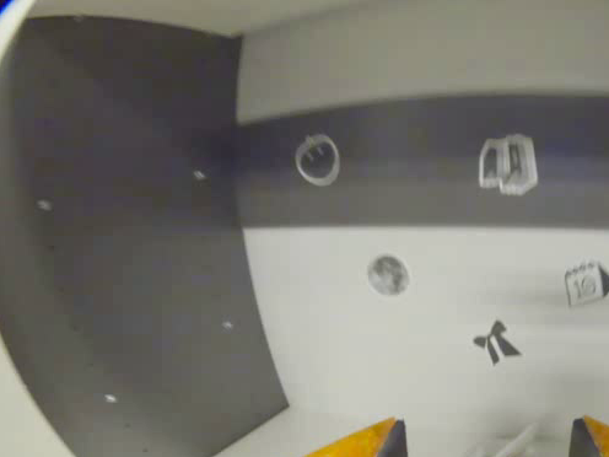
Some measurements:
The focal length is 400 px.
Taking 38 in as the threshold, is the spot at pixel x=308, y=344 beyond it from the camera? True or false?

False

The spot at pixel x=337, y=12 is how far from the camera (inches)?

Approximately 12.8 in

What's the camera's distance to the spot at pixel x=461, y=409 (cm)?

Approximately 33.1 cm

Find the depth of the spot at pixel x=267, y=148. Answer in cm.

Approximately 38.9 cm

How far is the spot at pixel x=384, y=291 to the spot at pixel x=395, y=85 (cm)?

Approximately 20.5 cm

